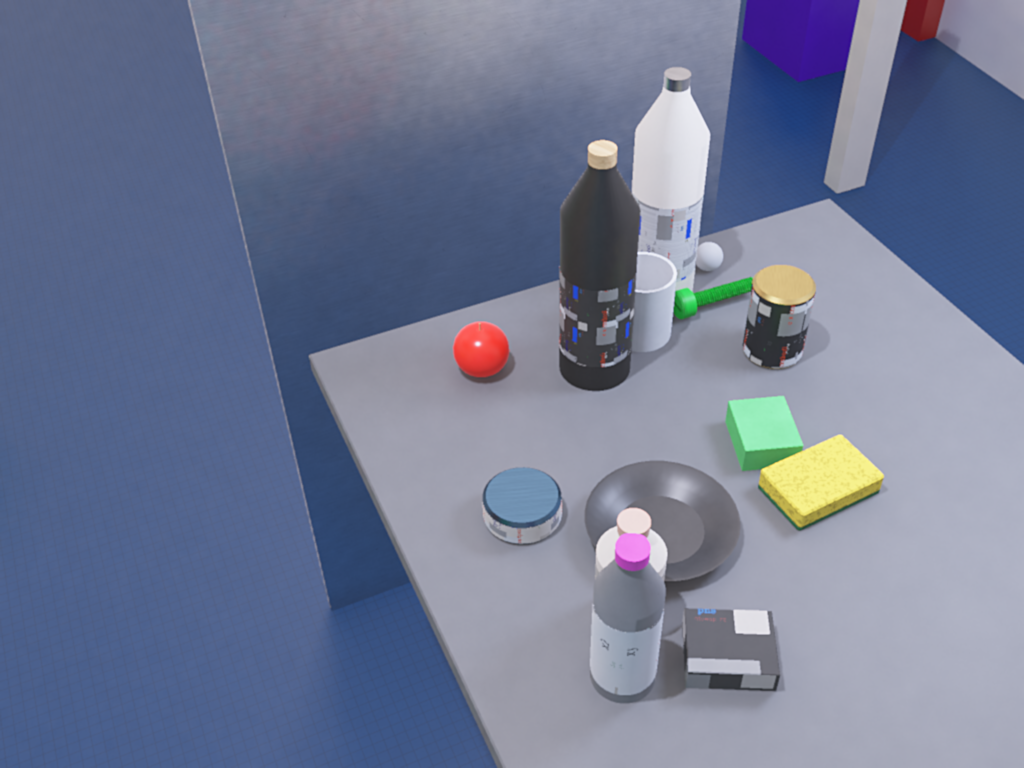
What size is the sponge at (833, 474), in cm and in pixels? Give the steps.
Physical size ~ 11.8 cm
Endpoints: (773, 503), (867, 459)
Size in the image = sqrt((867 - 773)**2 + (503 - 459)**2) = 104 px
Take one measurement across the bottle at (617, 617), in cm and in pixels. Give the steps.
Physical size ~ 6.1 cm
Endpoints: (592, 616), (662, 620)
Size in the image = sqrt((662 - 592)**2 + (620 - 616)**2) = 70 px
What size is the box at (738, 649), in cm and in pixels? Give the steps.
Physical size ~ 8.7 cm
Endpoints: (683, 648), (776, 651)
Size in the image = sqrt((776 - 683)**2 + (651 - 648)**2) = 93 px
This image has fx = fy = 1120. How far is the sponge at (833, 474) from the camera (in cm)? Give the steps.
Distance = focal length * physical size / size in the image = 1120 * 11.8 / 104 = 127.1 cm
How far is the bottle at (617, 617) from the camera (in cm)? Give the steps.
Distance = focal length * physical size / size in the image = 1120 * 6.1 / 70 = 97.6 cm
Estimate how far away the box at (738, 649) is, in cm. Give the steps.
Distance = focal length * physical size / size in the image = 1120 * 8.7 / 93 = 104.8 cm
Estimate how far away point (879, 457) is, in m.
1.261
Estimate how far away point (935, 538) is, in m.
1.176
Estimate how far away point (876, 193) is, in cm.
326.5
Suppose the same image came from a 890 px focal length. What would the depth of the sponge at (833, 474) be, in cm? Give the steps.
Distance = focal length * physical size / size in the image = 890 * 11.8 / 104 = 101.0 cm
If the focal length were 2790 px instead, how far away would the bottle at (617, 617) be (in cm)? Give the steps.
Distance = focal length * physical size / size in the image = 2790 * 6.1 / 70 = 243.1 cm
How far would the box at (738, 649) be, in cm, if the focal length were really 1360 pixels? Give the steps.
Distance = focal length * physical size / size in the image = 1360 * 8.7 / 93 = 127.2 cm
